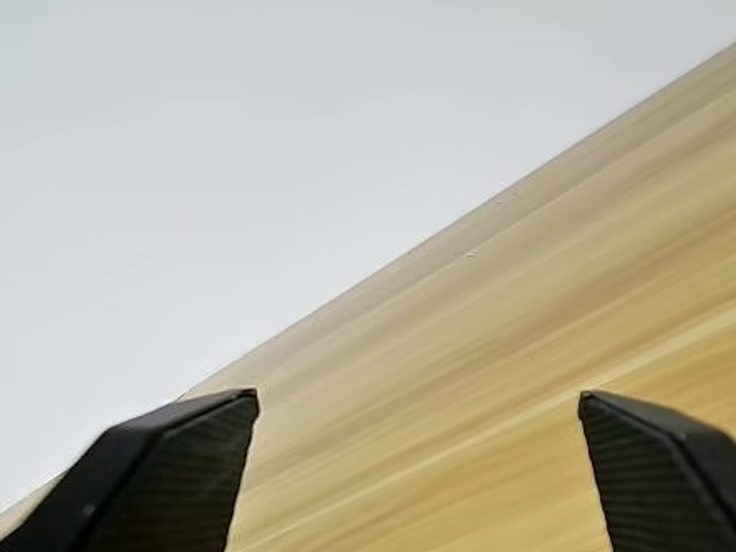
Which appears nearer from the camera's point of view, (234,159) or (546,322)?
(546,322)

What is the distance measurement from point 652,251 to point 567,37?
1.016 feet

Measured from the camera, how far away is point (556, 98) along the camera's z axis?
0.542m

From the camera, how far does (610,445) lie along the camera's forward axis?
8.0 cm

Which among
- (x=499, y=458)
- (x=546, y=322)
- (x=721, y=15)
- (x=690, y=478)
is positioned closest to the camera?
(x=690, y=478)

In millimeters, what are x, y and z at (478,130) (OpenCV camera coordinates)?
(121, -156, 563)

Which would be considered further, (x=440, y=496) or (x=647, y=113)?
(x=647, y=113)

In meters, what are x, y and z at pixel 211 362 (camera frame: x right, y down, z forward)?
(-0.203, 0.113, 0.660)

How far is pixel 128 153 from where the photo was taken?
0.586m

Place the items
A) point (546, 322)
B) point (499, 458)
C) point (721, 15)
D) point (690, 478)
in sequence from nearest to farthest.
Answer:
point (690, 478) → point (499, 458) → point (546, 322) → point (721, 15)

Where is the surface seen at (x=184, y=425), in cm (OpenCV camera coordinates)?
(-2.7, 2.2, 7.4)

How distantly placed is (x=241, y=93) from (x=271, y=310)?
0.803ft

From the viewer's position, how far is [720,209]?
29.5cm

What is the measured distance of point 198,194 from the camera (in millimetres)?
598

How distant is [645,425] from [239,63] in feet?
1.882

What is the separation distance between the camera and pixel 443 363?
0.348m

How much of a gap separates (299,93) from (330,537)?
458 mm

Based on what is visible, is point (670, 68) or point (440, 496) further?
point (670, 68)

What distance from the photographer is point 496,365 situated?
0.301 metres

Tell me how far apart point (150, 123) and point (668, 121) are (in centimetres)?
52.3

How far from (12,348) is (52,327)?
62mm

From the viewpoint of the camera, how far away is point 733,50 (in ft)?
1.689

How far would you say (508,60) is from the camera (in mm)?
535
